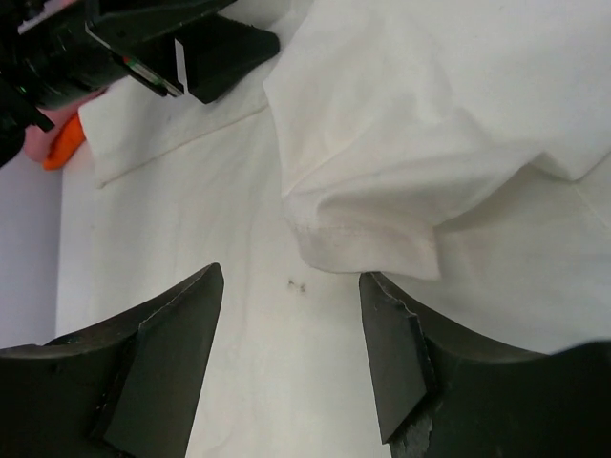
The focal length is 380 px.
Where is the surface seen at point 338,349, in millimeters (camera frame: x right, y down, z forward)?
(18, 64, 207)

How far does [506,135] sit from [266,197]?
0.152 metres

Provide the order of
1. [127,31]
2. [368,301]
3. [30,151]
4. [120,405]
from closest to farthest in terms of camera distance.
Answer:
1. [120,405]
2. [368,301]
3. [127,31]
4. [30,151]

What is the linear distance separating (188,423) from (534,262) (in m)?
0.134

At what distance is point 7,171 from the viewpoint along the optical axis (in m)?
0.653

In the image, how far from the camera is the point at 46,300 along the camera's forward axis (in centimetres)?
69.0

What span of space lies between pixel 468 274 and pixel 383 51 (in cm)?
11.5

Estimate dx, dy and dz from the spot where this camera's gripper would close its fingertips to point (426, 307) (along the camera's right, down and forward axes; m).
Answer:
(0.040, 0.004, -0.046)

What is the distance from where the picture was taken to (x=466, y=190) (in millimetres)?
134

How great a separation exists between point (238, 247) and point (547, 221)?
0.649 ft

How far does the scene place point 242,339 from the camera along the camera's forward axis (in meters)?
0.268

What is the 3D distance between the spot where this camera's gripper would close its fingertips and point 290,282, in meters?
0.087

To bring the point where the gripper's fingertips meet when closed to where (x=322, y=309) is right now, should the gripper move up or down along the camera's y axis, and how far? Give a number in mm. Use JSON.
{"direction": "down", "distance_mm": 27}

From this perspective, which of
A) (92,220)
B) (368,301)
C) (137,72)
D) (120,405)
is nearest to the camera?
(120,405)

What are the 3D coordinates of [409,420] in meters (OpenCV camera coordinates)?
(0.024, 0.043, 0.086)

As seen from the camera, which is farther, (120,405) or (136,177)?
(136,177)

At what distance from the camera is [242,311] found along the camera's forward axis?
270mm

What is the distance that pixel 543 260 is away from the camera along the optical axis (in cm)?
13.9

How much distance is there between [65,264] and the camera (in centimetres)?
64.0

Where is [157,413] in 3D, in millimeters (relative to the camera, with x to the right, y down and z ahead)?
(-35, 42, 87)

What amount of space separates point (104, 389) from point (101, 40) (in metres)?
0.228

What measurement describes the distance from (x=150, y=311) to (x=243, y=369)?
0.185 metres

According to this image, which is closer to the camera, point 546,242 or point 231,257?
point 546,242

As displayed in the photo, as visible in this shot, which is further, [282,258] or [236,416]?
[236,416]

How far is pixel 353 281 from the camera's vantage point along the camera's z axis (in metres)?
0.201

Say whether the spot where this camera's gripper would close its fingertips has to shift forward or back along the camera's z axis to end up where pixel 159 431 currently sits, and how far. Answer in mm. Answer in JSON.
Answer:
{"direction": "back", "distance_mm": 60}

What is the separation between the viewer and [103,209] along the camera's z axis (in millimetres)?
501
